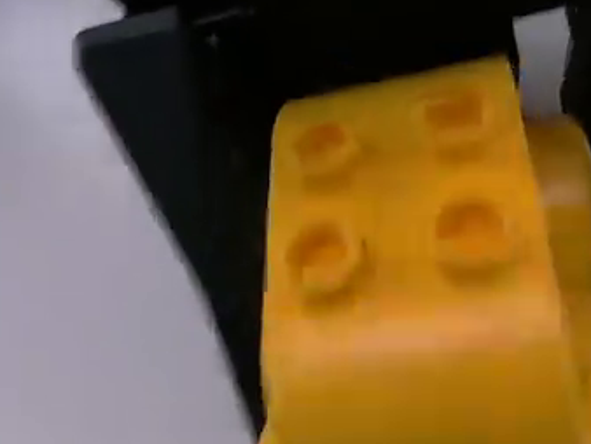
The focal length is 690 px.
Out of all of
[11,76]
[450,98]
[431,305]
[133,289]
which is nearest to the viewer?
[431,305]

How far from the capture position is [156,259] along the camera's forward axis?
0.18 metres

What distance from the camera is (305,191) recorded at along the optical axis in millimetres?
94

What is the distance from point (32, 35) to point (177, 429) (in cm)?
20.8

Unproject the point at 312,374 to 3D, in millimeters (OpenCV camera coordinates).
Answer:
(2, 17, 76)

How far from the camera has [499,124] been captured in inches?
3.60

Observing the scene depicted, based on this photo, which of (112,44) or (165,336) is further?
(165,336)

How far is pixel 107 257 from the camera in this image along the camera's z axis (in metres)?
0.19

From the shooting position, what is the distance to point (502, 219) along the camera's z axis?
0.08m

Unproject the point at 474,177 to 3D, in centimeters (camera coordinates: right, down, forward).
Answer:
(2.3, -0.6, 8.6)

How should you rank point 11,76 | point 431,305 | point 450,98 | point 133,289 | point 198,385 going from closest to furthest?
point 431,305, point 450,98, point 198,385, point 133,289, point 11,76

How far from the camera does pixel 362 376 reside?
74 millimetres

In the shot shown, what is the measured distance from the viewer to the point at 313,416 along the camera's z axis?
7.6cm

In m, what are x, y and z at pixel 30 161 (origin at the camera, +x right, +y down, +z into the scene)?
(-0.087, -0.019, 0.237)

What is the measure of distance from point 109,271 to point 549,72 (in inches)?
4.99

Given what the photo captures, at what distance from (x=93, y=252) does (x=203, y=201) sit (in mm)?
91

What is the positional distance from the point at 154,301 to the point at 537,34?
0.12 m

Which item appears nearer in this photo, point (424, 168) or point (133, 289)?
point (424, 168)

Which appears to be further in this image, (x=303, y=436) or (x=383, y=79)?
(x=383, y=79)

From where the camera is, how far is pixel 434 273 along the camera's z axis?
7.8 centimetres

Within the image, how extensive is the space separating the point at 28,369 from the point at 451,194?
0.432ft

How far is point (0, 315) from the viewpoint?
193mm
